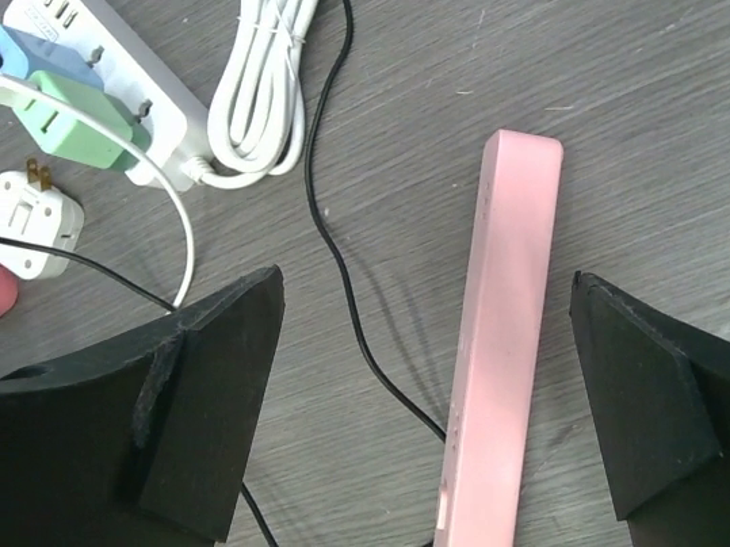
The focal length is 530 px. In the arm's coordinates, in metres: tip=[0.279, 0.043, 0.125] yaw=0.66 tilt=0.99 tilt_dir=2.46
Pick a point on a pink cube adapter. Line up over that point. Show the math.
Pink cube adapter: pixel (516, 207)
Spot straight below the gripper: (478, 279)
Error right in the image ≈ 0.015 m
Error up in the image ≈ 0.029 m
Image right, in the arm's axes = (cos(yaw), sin(yaw)) = (cos(0.66), sin(0.66)) = (0.790, 0.613)
Image up, in the arm's axes = (-sin(yaw), cos(yaw)) = (-0.613, 0.790)
Move = error right × image right + error up × image up = 0.015 × (0.790, 0.613) + 0.029 × (-0.613, 0.790) = (-0.006, 0.032) m
Target = tip + move = (0.279, 0.043) + (-0.006, 0.032) = (0.273, 0.075) m
Distance to move = √((-0.006)² + 0.032²) = 0.033 m
Already lined up (within 0.02 m)? 0.033 ≥ 0.02, so no
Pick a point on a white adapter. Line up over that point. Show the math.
White adapter: pixel (56, 8)
Spot straight below the gripper: (478, 279)
Error right in the image ≈ -0.256 m
Error up in the image ≈ 0.154 m
Image right, in the arm's axes = (cos(yaw), sin(yaw)) = (cos(0.66), sin(0.66)) = (0.790, 0.613)
Image up, in the arm's axes = (-sin(yaw), cos(yaw)) = (-0.613, 0.790)
Move = error right × image right + error up × image up = -0.256 × (0.790, 0.613) + 0.154 × (-0.613, 0.790) = (-0.297, -0.035) m
Target = tip + move = (0.279, 0.043) + (-0.297, -0.035) = (-0.018, 0.008) m
Distance to move = √((-0.297)² + (-0.035)²) = 0.299 m
Already lined up (within 0.02 m)? 0.299 ≥ 0.02, so no
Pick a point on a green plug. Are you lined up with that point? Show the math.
Green plug: pixel (65, 137)
Spot straight below the gripper: (478, 279)
Error right in the image ≈ -0.185 m
Error up in the image ≈ 0.063 m
Image right, in the arm's axes = (cos(yaw), sin(yaw)) = (cos(0.66), sin(0.66)) = (0.790, 0.613)
Image up, in the arm's axes = (-sin(yaw), cos(yaw)) = (-0.613, 0.790)
Move = error right × image right + error up × image up = -0.185 × (0.790, 0.613) + 0.063 × (-0.613, 0.790) = (-0.185, -0.064) m
Target = tip + move = (0.279, 0.043) + (-0.185, -0.064) = (0.094, -0.021) m
Distance to move = √((-0.185)² + (-0.064)²) = 0.196 m
Lined up (within 0.02 m)? 0.196 ≥ 0.02, so no
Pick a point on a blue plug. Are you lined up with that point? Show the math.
Blue plug: pixel (26, 53)
Spot straight below the gripper: (478, 279)
Error right in the image ≈ -0.220 m
Error up in the image ≈ 0.108 m
Image right, in the arm's axes = (cos(yaw), sin(yaw)) = (cos(0.66), sin(0.66)) = (0.790, 0.613)
Image up, in the arm's axes = (-sin(yaw), cos(yaw)) = (-0.613, 0.790)
Move = error right × image right + error up × image up = -0.220 × (0.790, 0.613) + 0.108 × (-0.613, 0.790) = (-0.240, -0.050) m
Target = tip + move = (0.279, 0.043) + (-0.240, -0.050) = (0.039, -0.007) m
Distance to move = √((-0.240)² + (-0.050)²) = 0.245 m
Lined up (within 0.02 m)? 0.245 ≥ 0.02, so no
